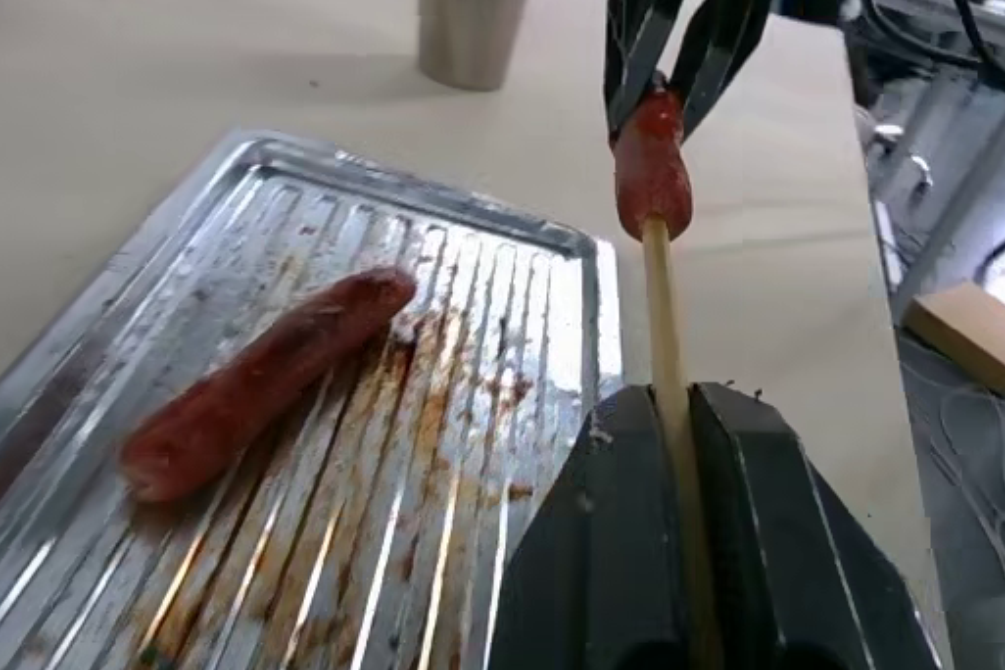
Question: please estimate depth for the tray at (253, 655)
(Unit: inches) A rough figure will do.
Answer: 6

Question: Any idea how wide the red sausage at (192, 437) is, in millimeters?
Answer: 18

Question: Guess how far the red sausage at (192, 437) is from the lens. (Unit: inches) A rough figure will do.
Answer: 7

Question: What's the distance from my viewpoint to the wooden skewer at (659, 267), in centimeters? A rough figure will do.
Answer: 12

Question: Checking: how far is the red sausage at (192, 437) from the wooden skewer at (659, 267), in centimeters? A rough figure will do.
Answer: 11

